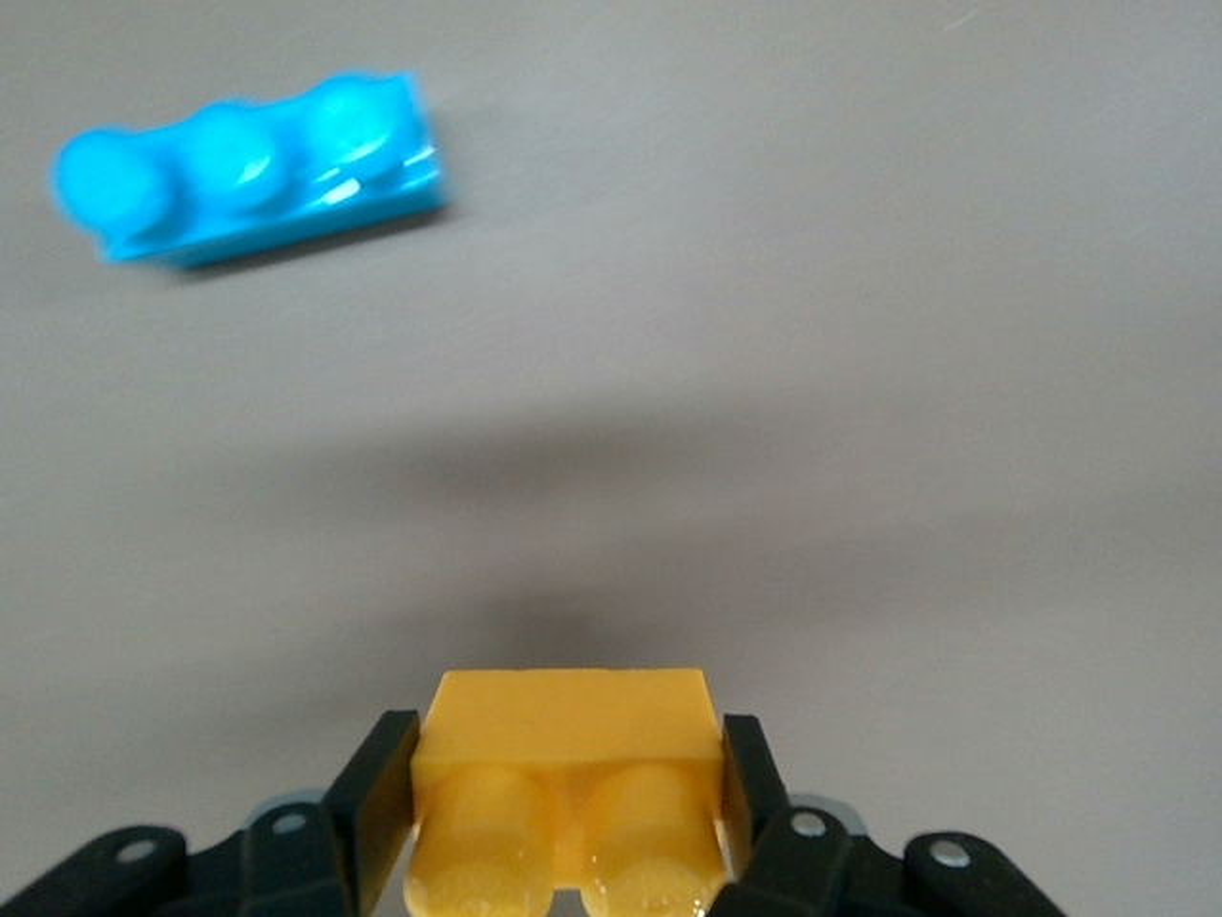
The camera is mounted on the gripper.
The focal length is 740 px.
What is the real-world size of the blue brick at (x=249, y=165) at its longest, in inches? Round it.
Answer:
Somewhere around 4 in.
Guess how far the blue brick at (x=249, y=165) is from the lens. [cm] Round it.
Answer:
19 cm from the camera.
